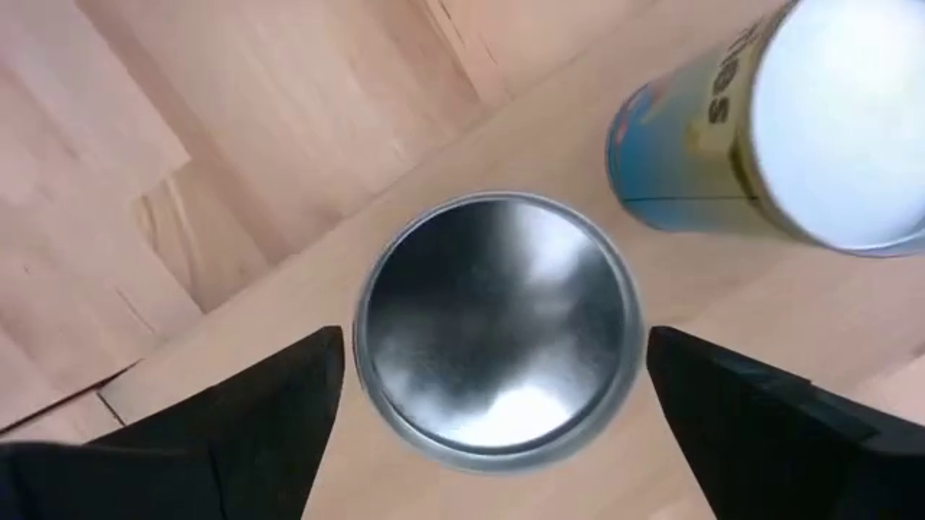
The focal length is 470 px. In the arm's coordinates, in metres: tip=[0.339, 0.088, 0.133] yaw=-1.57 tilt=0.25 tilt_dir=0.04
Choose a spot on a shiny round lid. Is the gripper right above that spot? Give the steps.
Shiny round lid: at (840, 80)
Spot straight below the gripper: (482, 269)
Error right in the image ≈ 0.075 m
Error up in the image ≈ 0.061 m
Image right, in the arm's axes = (cos(yaw), sin(yaw)) = (cos(-1.57), sin(-1.57)) = (0.001, -1.000)
Image up, in the arm's axes = (-sin(yaw), cos(yaw)) = (1.000, 0.001)
Move = error right × image right + error up × image up = 0.075 × (0.001, -1.000) + 0.061 × (1.000, 0.001) = (0.061, -0.075) m
New position = tip + move = (0.339, 0.088) + (0.061, -0.075) = (0.400, 0.013) m
Length of the move = √(0.061² + (-0.075)²) = 0.097 m
Lined up (within 0.02 m)? 0.097 ≥ 0.02, so no
